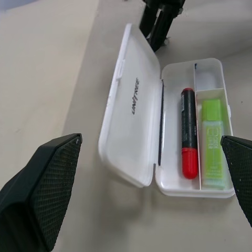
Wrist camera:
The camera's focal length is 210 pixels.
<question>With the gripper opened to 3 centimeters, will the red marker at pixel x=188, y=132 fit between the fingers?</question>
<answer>Yes.</answer>
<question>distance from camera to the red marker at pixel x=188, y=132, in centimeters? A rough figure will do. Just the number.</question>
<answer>24</answer>
